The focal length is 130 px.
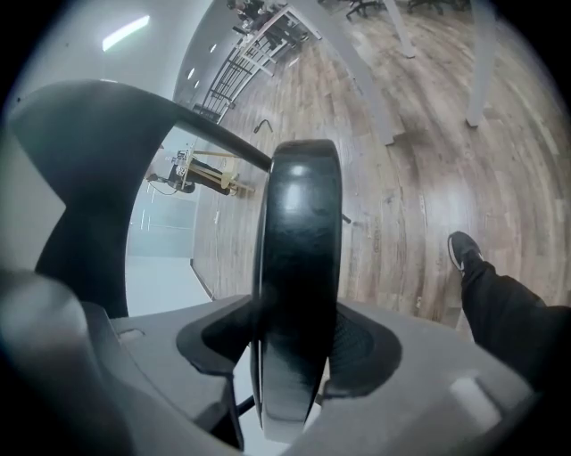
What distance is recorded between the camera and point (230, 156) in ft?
4.440

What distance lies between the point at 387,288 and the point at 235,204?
5.981ft

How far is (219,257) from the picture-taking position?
6.672ft

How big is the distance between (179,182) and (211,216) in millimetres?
1435

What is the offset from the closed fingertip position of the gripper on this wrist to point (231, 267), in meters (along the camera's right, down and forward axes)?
(-0.748, 0.465, 1.567)

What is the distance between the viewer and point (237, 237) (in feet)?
5.260

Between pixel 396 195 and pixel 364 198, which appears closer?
pixel 396 195

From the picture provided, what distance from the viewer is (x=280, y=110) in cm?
127.1

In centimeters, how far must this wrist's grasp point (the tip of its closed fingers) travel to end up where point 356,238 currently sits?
63.7

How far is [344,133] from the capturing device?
708mm

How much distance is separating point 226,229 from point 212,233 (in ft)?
2.582

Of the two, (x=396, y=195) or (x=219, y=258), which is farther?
(x=219, y=258)

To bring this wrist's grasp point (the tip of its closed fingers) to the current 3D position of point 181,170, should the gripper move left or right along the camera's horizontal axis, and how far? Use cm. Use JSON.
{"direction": "left", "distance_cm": 109.1}

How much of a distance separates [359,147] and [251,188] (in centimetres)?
111.5

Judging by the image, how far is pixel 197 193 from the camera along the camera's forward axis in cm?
442.8

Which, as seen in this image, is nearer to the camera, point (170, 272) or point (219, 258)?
point (219, 258)

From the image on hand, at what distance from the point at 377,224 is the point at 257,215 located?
1.064 metres

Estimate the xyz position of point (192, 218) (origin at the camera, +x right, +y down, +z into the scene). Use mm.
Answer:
(-3517, -379, 4300)

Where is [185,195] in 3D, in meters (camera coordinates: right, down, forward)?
(-3.737, -1.219, 4.089)

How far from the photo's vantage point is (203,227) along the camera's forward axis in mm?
3179

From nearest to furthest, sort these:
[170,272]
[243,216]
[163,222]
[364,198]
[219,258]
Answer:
[364,198] → [243,216] → [219,258] → [170,272] → [163,222]

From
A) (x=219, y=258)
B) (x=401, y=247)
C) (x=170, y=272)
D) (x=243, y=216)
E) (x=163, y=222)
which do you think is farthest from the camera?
(x=163, y=222)

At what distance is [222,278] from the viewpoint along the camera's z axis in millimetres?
1884

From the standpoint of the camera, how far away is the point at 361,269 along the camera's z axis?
60.0cm

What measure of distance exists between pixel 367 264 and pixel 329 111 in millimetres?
1084

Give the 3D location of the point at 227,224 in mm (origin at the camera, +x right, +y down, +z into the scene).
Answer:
(-920, -61, 1915)

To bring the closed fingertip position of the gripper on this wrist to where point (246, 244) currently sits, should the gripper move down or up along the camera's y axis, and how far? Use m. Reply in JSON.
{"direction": "down", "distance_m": 0.118}
